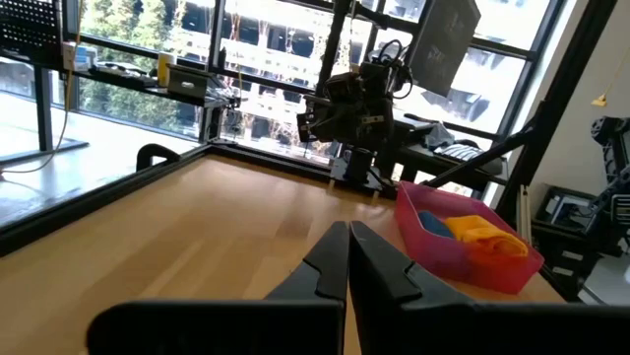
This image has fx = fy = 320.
<question>farther from camera: the spot at pixel 413,52 than the spot at pixel 30,105? Write 1 for yes and 0 for no.</question>
<answer>0</answer>
<question>For my depth test, please say which of the spot at pixel 436,40 and the spot at pixel 325,21 is the farther object.</question>
<answer>That would be the spot at pixel 325,21.</answer>
<question>In this image, which is closer: the spot at pixel 470,206 or the spot at pixel 121,50?</question>
<answer>I'd say the spot at pixel 470,206.</answer>
